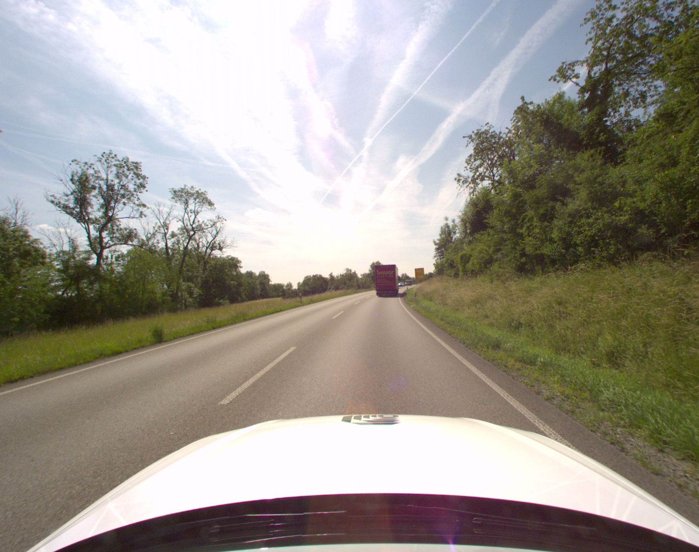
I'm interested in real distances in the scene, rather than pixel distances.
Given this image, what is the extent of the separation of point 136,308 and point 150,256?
6780 mm

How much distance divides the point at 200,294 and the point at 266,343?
53.9 metres

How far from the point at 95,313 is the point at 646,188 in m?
46.4

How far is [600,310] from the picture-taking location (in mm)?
7261

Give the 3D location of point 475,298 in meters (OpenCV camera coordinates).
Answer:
(6.34, 1.12, 17.04)

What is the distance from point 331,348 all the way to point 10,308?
3173 cm

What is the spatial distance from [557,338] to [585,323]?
3.61ft

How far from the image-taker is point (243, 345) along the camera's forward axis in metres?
9.24

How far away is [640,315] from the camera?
6.44 m

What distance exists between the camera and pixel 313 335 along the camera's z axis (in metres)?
10.6

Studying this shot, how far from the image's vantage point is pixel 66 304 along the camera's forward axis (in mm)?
37191

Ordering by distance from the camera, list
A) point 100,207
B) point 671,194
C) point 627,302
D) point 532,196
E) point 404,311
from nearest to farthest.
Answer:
point 627,302, point 671,194, point 532,196, point 404,311, point 100,207

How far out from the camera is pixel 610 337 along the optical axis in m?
6.48

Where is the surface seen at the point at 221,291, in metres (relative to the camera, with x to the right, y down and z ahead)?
(-22.11, 2.61, 61.55)

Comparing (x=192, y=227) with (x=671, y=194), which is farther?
(x=192, y=227)

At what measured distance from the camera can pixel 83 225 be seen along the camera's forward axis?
41.8m

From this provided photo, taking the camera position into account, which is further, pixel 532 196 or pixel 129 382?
pixel 532 196

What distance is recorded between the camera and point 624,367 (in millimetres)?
5607

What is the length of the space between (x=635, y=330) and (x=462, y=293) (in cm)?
1497

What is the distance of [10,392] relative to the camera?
5.64 meters

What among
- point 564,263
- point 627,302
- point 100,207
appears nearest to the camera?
point 627,302

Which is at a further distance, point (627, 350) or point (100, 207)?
point (100, 207)

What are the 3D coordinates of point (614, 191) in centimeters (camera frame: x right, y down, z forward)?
(831, -261, 1054)
